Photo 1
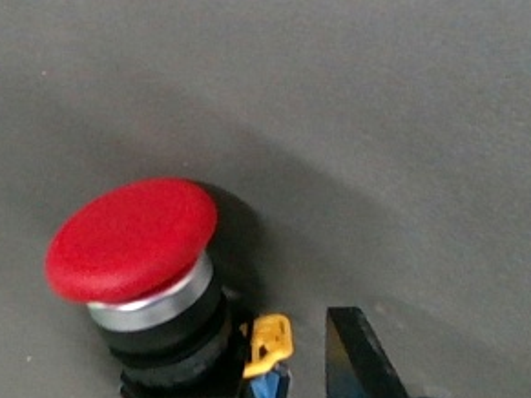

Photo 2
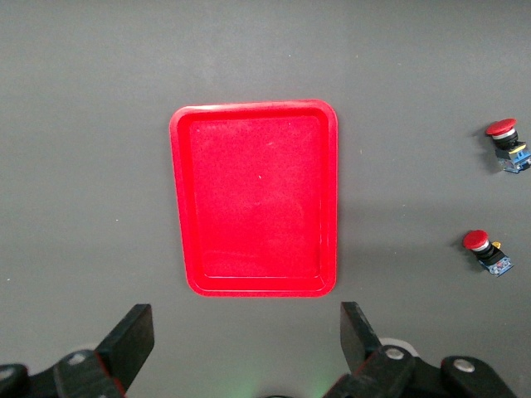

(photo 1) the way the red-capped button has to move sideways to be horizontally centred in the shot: right.
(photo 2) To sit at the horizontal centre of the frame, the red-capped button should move left.
